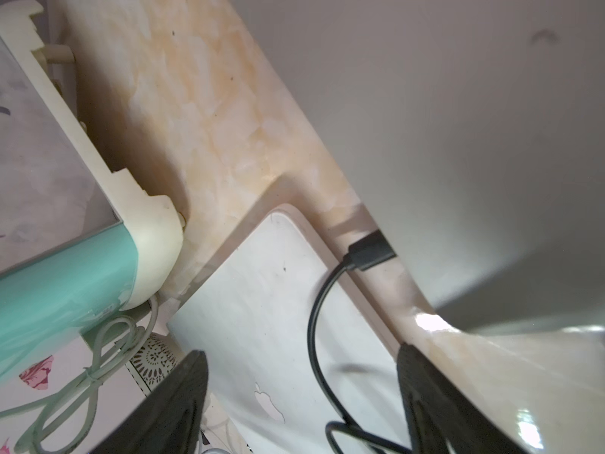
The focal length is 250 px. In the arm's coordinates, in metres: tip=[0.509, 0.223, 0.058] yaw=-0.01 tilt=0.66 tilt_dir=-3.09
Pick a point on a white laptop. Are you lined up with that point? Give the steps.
White laptop: at (280, 294)
Going straight down, the gripper lands at: (341, 315)
Gap right in the image ≈ -0.036 m
Gap up in the image ≈ -0.006 m (as if seen from straight overhead; perspective puts the point's pixel above the landing spot)
Image right, in the arm's axes = (cos(yaw), sin(yaw)) = (cos(-0.01), sin(-0.01)) = (1.000, -0.010)
Image up, in the arm's axes = (-sin(yaw), cos(yaw)) = (0.010, 1.000)
Move = gap right · image right + gap up · image up = -0.036 · (1.000, -0.010) + (-0.006) · (0.010, 1.000) = (-0.036, -0.006) m
Goal = tip + move = (0.509, 0.223) + (-0.036, -0.006) = (0.473, 0.217) m
Length of the move = √((-0.036)² + (-0.006)²) = 0.036 m
Lined up (within 0.02 m)? 0.036 ≥ 0.02, so no
